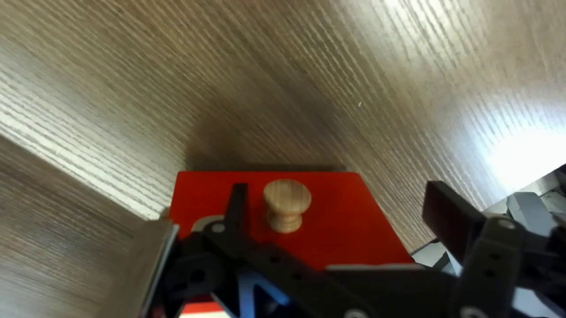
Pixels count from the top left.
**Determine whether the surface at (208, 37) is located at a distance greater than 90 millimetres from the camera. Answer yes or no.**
Yes

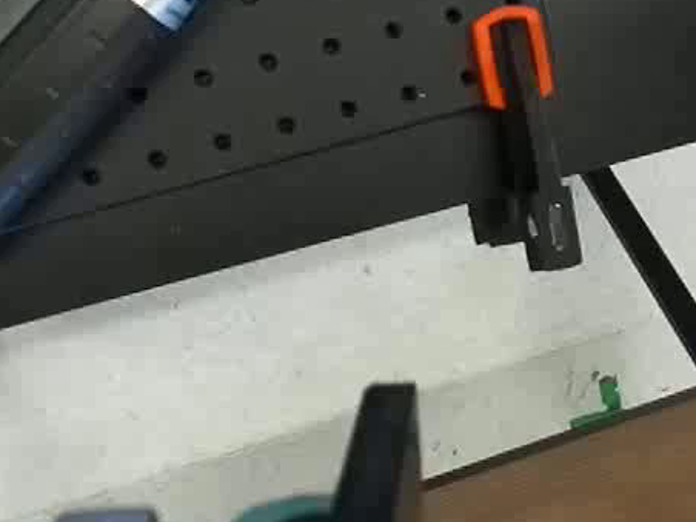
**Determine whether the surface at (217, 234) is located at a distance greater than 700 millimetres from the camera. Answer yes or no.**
No

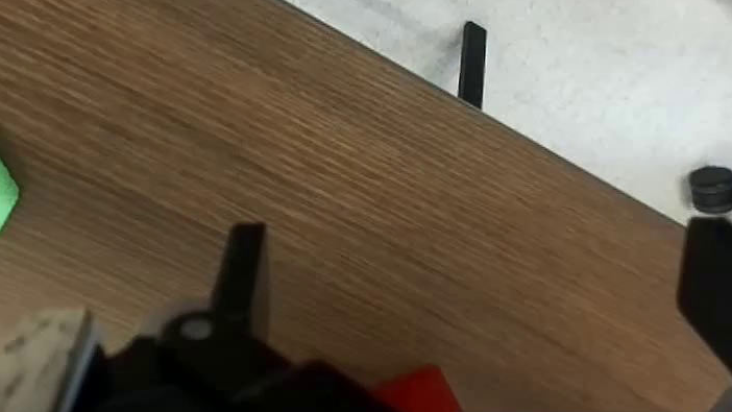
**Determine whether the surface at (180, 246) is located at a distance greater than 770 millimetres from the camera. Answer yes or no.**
No

